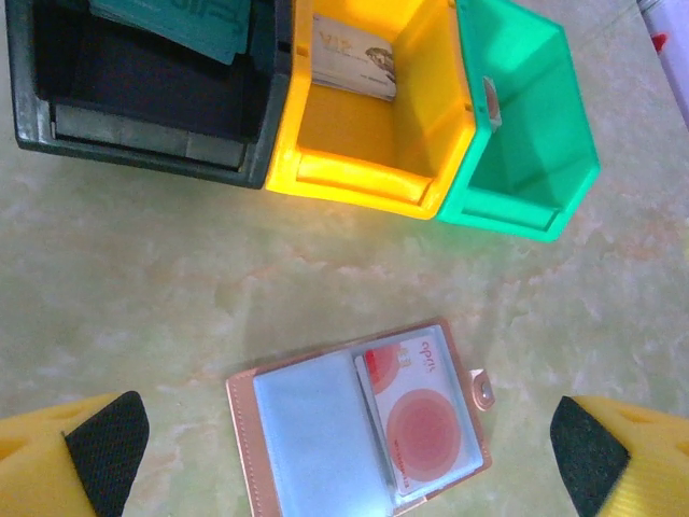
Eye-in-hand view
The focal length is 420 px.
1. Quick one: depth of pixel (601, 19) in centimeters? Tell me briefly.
Pixel (601, 19) lies at roughly 58.3 cm from the camera.
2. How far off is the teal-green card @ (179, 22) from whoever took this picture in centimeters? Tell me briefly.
The teal-green card @ (179, 22) is at a depth of 27.5 cm.
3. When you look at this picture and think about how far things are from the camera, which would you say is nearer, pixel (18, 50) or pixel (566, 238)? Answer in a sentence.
Checking pixel (18, 50) against pixel (566, 238), the one with less depth is pixel (18, 50).
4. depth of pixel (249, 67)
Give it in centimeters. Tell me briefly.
The depth at pixel (249, 67) is 28.0 cm.
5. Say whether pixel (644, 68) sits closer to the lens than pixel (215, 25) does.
no
